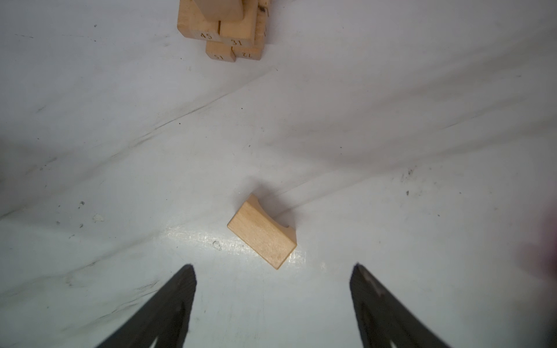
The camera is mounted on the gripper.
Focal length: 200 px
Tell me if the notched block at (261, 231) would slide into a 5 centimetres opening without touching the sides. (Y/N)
Y.
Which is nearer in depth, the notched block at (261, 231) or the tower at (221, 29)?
The tower.
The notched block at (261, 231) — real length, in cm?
~5.9 centimetres.
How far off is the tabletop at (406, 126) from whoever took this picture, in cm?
~18.4 centimetres.
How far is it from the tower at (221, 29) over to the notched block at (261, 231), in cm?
~15.6 centimetres.
